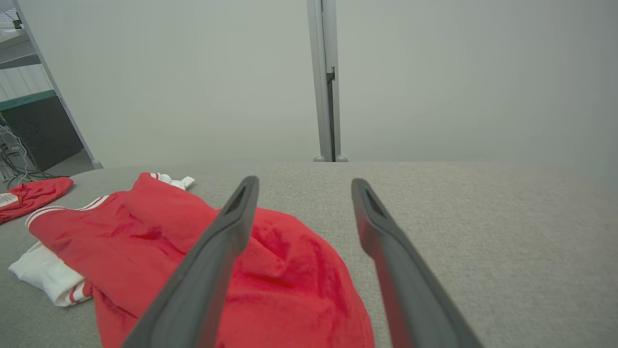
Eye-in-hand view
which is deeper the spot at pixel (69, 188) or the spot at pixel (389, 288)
the spot at pixel (69, 188)

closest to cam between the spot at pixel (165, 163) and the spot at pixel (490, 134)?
the spot at pixel (490, 134)

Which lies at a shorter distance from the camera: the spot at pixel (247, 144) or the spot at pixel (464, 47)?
the spot at pixel (464, 47)

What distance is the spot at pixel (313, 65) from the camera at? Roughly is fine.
62 cm

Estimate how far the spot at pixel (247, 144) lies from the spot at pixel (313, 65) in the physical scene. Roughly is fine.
33 cm

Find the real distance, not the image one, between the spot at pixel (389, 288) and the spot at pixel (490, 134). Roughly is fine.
72 cm

